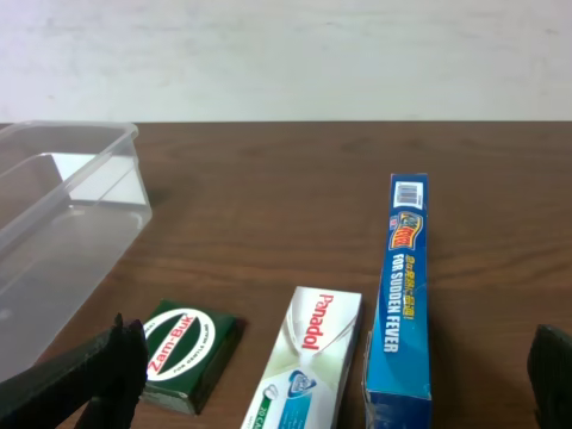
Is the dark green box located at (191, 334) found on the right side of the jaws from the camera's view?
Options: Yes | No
No
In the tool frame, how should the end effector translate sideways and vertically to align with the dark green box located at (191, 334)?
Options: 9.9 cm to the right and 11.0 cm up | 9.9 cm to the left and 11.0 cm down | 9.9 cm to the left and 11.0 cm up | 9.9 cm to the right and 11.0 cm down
9.9 cm to the left and 11.0 cm down
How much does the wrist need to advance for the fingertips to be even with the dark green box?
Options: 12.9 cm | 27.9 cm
12.9 cm
